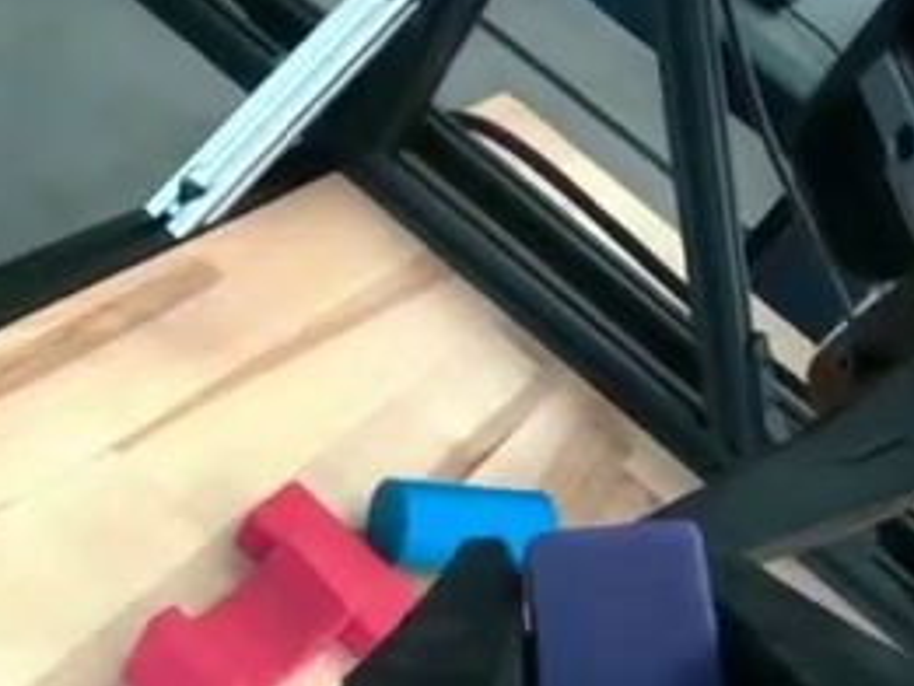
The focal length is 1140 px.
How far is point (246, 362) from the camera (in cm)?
41.5
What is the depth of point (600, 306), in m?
0.539
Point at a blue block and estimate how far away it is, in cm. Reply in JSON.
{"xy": [432, 516], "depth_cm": 36.8}
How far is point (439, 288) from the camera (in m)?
0.507
